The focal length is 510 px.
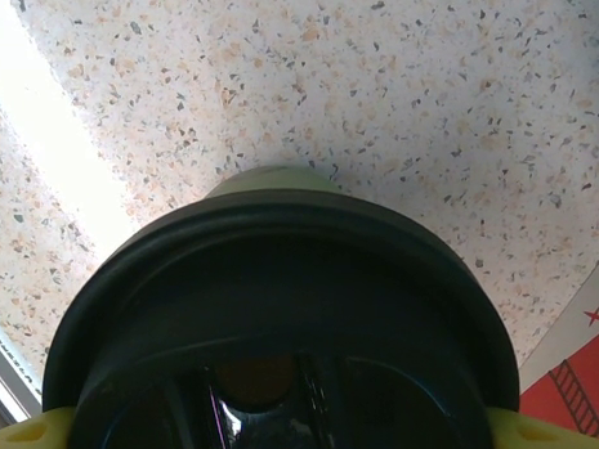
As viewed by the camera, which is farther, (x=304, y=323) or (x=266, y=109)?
(x=266, y=109)

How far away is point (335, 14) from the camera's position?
0.174 meters

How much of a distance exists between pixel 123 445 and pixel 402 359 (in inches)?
1.74

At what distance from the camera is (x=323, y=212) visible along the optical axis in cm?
7.9

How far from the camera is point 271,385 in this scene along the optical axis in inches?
3.08

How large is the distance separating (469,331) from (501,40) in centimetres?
13.0

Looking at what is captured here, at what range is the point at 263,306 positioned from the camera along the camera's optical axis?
0.070 m

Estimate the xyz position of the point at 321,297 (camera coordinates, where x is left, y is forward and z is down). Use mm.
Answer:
(-3, 72, 10)

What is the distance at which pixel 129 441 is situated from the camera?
7.4cm

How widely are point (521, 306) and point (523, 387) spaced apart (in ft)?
0.114

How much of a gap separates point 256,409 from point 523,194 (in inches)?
6.06

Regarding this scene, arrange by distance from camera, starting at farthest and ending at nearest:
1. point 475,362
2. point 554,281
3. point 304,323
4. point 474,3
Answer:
point 554,281 → point 474,3 → point 475,362 → point 304,323

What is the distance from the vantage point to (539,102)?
186 millimetres

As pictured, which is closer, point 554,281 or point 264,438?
point 264,438

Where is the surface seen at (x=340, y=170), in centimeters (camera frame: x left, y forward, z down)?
(-1.5, 18.9, -2.0)

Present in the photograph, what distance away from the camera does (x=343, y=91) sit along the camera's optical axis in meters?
0.181

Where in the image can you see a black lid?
(272, 362)

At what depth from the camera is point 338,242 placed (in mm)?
81
